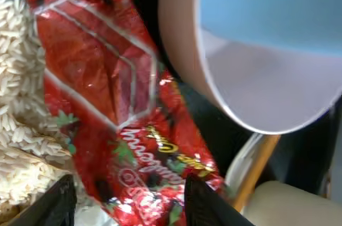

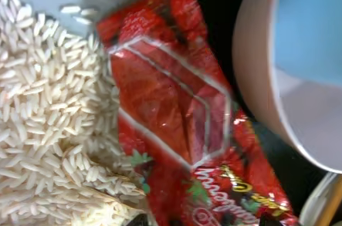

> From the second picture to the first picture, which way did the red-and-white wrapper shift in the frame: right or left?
left
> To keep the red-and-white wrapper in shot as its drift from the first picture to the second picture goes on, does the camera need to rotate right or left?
right
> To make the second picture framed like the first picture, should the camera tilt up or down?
down
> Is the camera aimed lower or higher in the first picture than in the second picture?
lower
